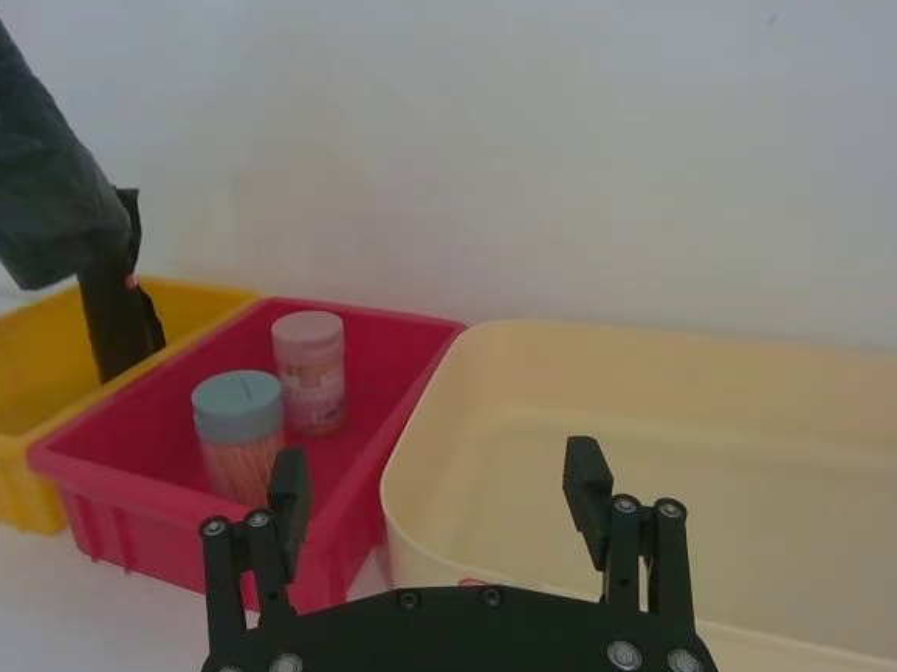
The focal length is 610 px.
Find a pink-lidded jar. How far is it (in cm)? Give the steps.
Pixel: (309, 338)
Endpoints: (306, 311), (316, 435)
Span in the image = sqrt((316 - 306)**2 + (435 - 311)**2) = 124 px
Physical span ~ 8.7 cm
Distance from the camera = focal length * physical span / span in the image = 610 * 8.7 / 124 = 42.8 cm
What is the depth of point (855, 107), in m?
0.35
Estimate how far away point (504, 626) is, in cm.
10.9
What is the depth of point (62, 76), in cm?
55.7
